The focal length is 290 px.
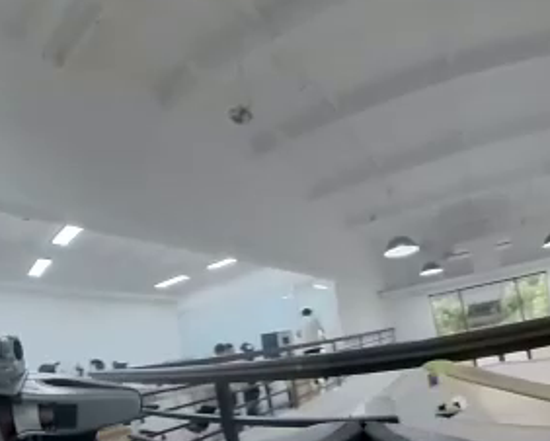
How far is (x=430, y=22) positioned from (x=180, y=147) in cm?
288.1

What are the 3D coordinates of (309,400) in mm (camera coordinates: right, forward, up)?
(399, 3985, -2723)

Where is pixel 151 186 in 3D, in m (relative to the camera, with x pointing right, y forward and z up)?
(-1.226, 3.032, 0.352)

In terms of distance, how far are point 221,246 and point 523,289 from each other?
573.2 centimetres

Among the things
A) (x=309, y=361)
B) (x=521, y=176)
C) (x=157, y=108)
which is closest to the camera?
(x=309, y=361)

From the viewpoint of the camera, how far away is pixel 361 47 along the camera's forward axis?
112.53 inches

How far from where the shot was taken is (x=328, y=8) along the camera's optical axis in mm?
2424

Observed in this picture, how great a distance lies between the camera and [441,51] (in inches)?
108.42

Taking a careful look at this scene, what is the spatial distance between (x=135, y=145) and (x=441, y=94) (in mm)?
3461

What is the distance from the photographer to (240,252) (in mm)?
3863

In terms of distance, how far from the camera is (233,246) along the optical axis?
3.780m

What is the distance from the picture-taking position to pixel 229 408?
1141mm

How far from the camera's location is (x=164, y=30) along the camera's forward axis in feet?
8.390

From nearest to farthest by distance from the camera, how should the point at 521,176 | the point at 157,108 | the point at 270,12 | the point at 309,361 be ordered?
1. the point at 309,361
2. the point at 270,12
3. the point at 157,108
4. the point at 521,176

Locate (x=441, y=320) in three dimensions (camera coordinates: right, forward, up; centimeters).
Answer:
(340.0, 519.9, -204.8)

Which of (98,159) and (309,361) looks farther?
(98,159)

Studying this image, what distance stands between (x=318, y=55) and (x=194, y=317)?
5504 mm

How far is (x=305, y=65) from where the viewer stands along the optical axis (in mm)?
3091

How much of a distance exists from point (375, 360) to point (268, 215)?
3764 millimetres

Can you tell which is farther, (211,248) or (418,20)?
(211,248)

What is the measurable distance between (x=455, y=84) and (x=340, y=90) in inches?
55.23

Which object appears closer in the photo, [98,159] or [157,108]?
[98,159]

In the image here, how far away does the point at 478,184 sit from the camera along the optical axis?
14.818ft
